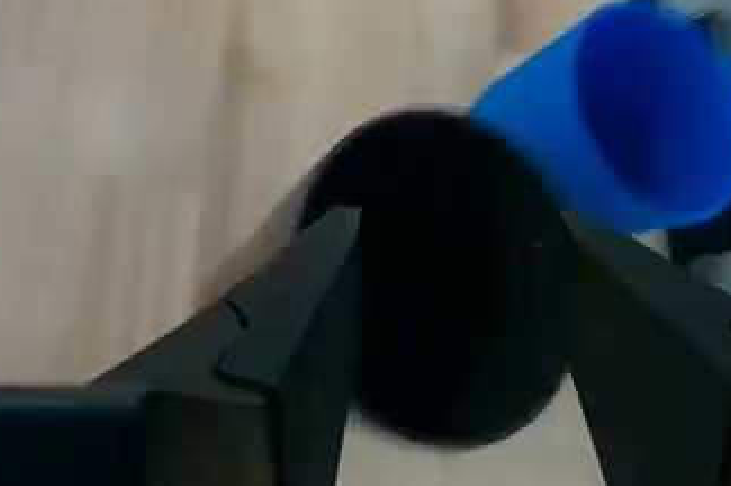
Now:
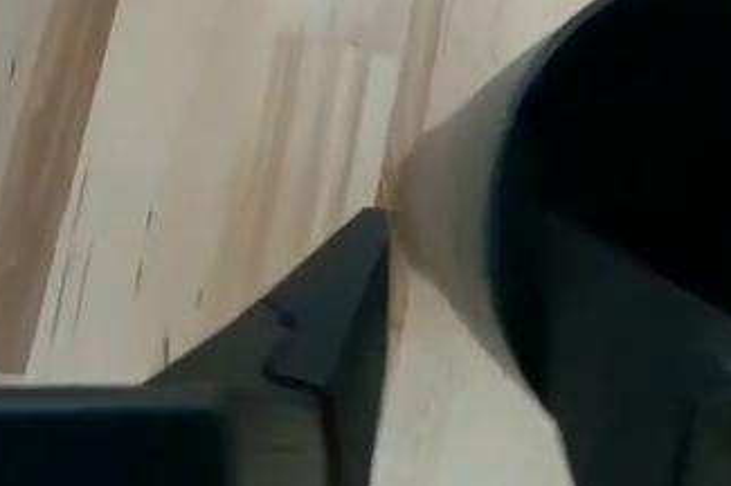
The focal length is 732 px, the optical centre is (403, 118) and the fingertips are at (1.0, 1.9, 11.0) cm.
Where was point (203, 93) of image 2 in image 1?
[29, 238]
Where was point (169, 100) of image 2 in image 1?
out of view
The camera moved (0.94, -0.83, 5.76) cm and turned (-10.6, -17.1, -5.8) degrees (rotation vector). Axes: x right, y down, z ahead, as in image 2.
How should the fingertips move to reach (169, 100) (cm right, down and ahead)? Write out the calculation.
Match in image 1: out of view, so can't triangulate
Estimated depth ~ 21.6 cm
Right of the camera = (x - centre x) * depth / focal length = (169 - 403) * 21.6 / 732 = -6.9 cm
Down from the camera = (y - centre y) * depth / focal length = (100 - 118) * 21.6 / 732 = -0.5 cm
Offset = (right, down, depth) - fingertips = (-6.9, -0.5, 21.6) - (1.0, 1.9, 11.0) = (-7.9, -2.4, 10.6) cm
Between the fingers? no
